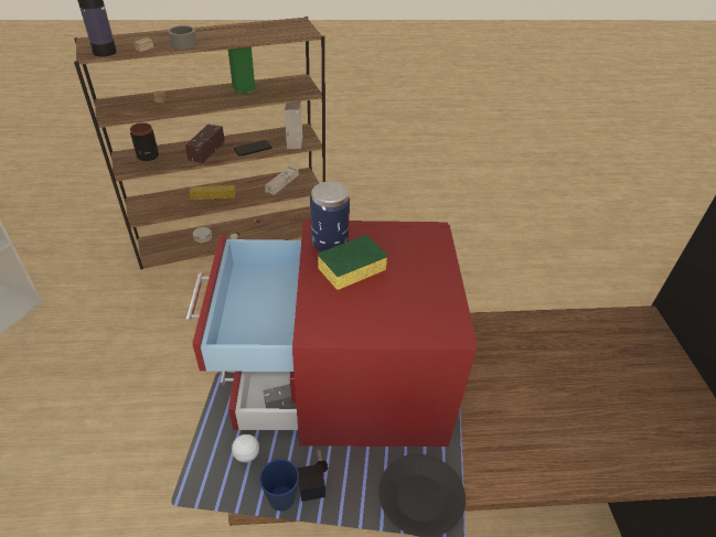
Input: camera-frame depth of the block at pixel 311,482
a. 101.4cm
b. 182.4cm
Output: a
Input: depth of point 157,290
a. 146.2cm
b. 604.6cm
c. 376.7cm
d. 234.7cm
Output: d
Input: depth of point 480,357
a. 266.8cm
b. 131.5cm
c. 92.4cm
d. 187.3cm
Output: b
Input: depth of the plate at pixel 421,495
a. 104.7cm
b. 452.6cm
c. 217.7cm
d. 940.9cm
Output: a
